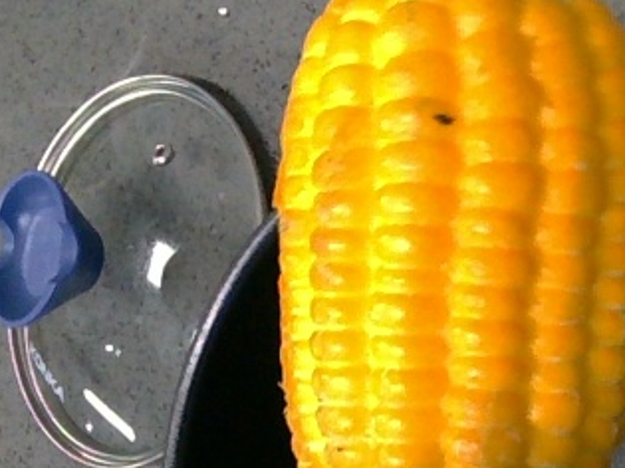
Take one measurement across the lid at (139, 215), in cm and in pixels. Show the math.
True span: about 17.2 cm
Edge pixels: (47, 434), (196, 84)
Span in pixels = sqrt((196 - 47)^2 + (434 - 84)^2) = 380 px
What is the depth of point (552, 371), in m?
0.08
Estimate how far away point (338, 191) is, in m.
0.09
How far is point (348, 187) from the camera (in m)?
0.09
